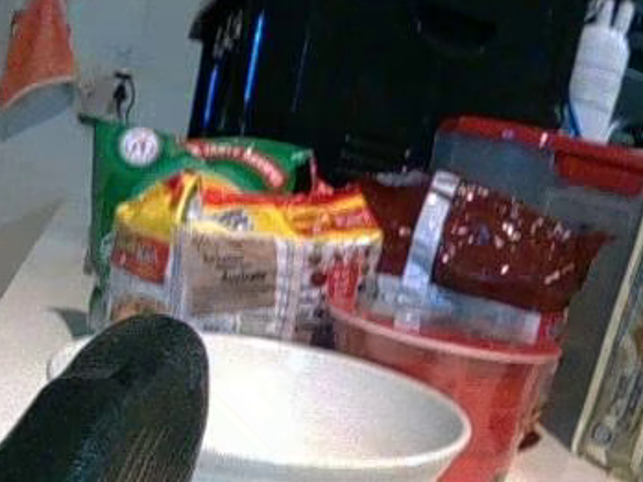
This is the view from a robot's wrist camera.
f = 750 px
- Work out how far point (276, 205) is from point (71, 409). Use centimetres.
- Roughly 38.5 cm
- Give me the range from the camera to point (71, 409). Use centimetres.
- Roughly 7.3 cm
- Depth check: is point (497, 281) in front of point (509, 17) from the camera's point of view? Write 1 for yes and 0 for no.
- 1
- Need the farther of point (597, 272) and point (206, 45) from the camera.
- Point (206, 45)
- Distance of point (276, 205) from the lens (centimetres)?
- Roughly 45.7 cm
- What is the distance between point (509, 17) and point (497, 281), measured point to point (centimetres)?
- Roughly 26.1 cm
